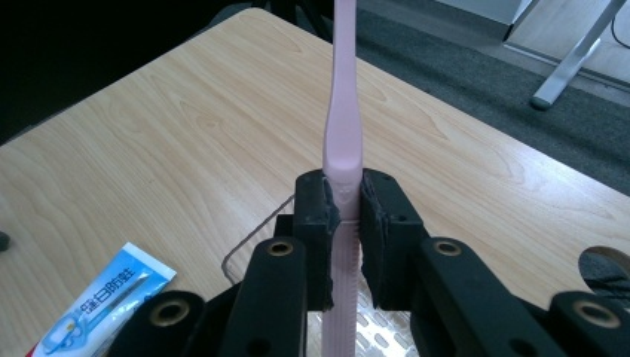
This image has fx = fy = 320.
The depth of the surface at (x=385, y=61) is 133.8 cm.
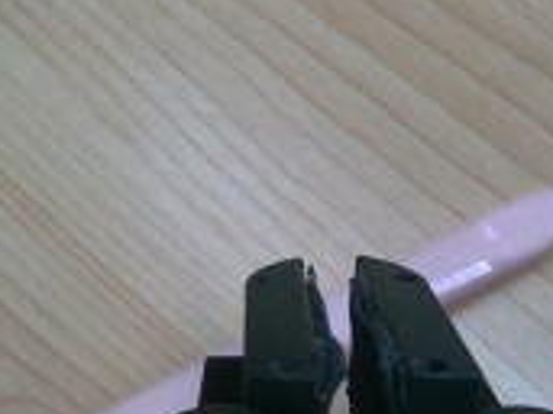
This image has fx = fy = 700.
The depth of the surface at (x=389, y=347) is 8.1 cm.
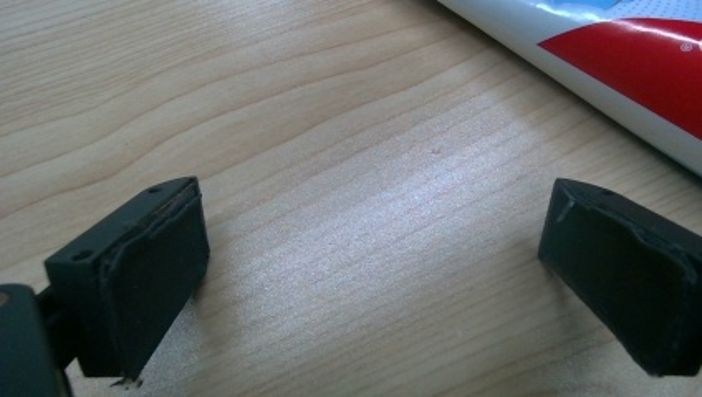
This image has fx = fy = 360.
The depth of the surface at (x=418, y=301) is 9.5 cm.
